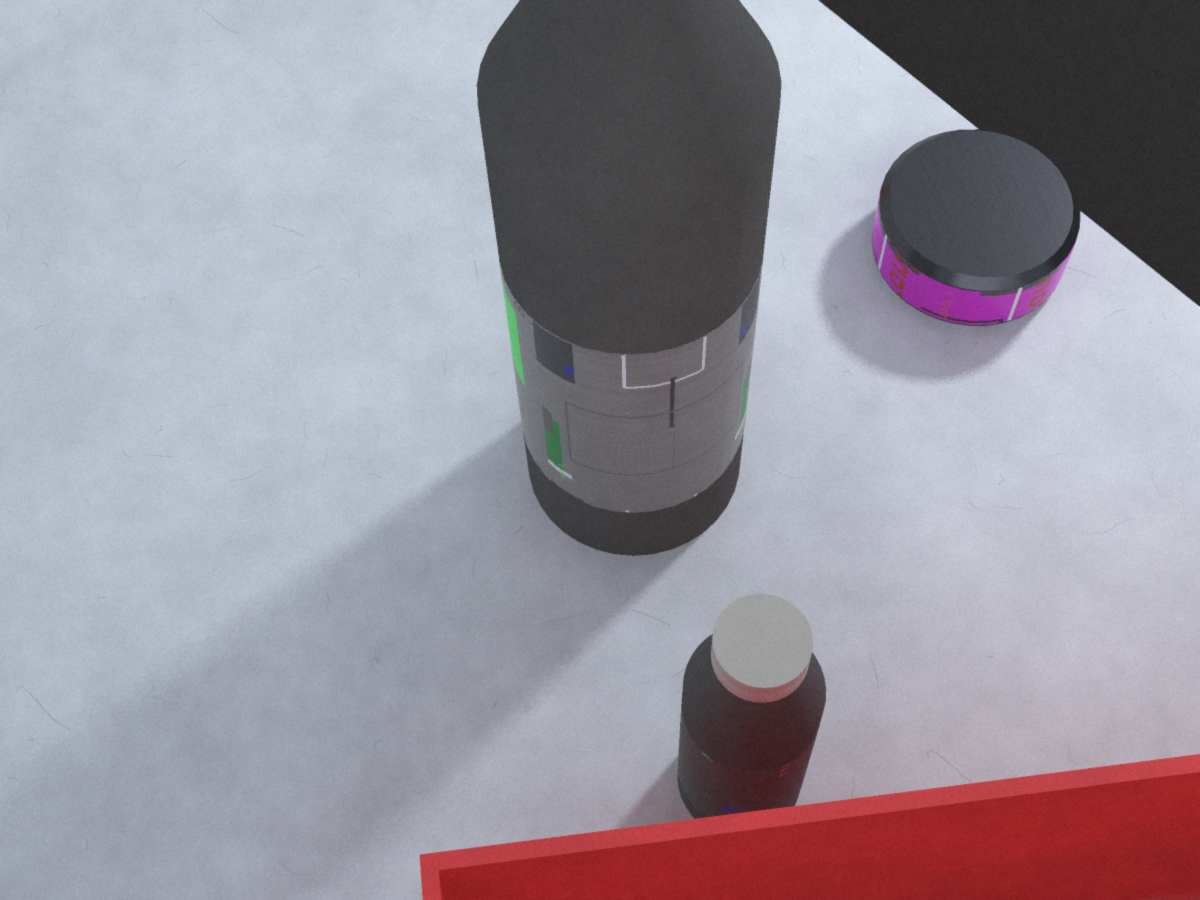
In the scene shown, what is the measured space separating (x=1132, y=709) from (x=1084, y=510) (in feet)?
0.277

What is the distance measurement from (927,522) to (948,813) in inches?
9.11

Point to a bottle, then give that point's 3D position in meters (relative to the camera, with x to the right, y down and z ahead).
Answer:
(749, 710), at (0.046, 0.080, 0.495)

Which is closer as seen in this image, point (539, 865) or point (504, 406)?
point (539, 865)

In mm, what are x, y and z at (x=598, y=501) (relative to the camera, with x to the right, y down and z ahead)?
(-1, 19, 613)

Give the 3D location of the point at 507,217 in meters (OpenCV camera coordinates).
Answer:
(-0.028, -0.070, 0.484)

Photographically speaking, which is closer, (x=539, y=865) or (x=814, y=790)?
(x=539, y=865)

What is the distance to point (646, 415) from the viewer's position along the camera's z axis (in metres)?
0.550

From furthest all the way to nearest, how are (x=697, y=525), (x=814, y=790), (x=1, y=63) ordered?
1. (x=1, y=63)
2. (x=697, y=525)
3. (x=814, y=790)

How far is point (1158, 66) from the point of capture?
3.709 ft

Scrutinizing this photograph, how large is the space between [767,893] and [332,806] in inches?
7.36

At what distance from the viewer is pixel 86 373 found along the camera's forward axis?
27.49 inches

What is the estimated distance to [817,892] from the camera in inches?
19.85

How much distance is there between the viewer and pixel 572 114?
1.427 ft

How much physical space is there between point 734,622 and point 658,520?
0.142 m

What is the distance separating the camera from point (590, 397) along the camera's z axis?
54.3cm

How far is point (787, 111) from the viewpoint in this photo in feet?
2.482

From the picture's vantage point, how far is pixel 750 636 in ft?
1.588
